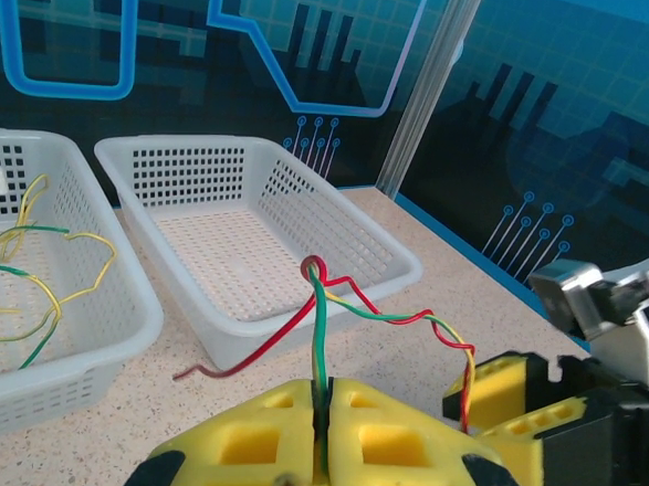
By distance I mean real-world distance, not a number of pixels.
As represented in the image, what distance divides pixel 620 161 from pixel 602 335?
493mm

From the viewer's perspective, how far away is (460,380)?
0.977ft

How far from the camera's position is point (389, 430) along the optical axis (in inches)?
2.80

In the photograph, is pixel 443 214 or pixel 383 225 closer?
pixel 383 225

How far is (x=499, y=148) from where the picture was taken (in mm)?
759

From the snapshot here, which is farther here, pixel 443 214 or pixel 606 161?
pixel 443 214

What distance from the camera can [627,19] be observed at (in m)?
0.596

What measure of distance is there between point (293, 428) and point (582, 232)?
0.730 m

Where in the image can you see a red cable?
(260, 350)

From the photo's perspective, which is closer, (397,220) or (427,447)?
(427,447)

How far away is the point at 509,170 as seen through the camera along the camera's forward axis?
0.753 meters

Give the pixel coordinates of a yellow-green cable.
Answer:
(318,337)

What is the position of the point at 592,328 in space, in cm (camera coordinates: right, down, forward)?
(14.7, 4.7, 23.7)

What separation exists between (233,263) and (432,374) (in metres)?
0.277

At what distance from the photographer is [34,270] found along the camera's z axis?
1.450 feet

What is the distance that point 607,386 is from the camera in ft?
0.767

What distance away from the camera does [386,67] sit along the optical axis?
30.18 inches

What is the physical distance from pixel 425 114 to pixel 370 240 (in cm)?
42.9

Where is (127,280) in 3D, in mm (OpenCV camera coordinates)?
(-156, 29, 336)
